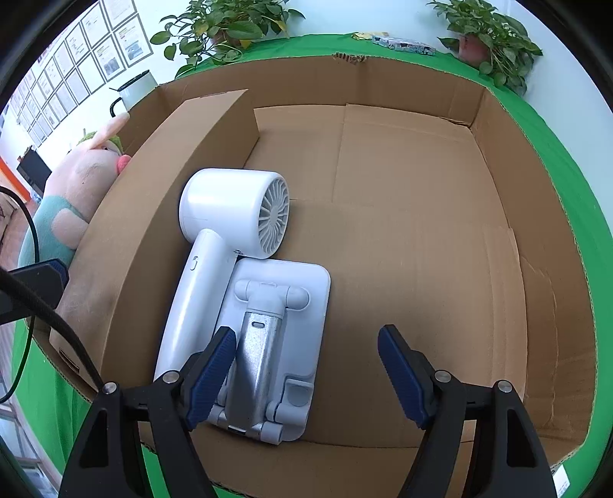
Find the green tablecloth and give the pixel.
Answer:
(563, 161)

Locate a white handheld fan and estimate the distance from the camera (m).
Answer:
(226, 229), 0.135 m

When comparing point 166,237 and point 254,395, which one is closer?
point 254,395

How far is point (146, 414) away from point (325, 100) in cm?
35.7

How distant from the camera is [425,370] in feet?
0.244

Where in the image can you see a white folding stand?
(290, 306)

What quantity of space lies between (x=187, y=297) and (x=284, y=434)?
0.319 feet

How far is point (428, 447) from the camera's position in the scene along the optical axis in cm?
4.2

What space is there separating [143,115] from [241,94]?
0.636ft

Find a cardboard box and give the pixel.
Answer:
(421, 95)

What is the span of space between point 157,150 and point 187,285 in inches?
5.08

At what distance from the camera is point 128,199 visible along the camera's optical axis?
0.132 meters

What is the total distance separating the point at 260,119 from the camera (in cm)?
26.8

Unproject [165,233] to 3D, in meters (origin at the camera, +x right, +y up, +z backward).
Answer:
(-0.093, 0.021, -0.133)

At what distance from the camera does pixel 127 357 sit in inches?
4.04

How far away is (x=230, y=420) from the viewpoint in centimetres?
10.2

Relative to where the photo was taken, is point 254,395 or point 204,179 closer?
point 254,395

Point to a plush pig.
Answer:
(77, 184)

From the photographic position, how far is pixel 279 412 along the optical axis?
4.24 inches

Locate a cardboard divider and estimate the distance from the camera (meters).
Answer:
[153, 214], 0.122 meters

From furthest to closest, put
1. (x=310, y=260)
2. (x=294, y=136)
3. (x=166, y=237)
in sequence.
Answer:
(x=294, y=136), (x=310, y=260), (x=166, y=237)

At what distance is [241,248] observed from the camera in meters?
0.144

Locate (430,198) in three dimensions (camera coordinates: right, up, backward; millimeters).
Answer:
(113, 62, -190)
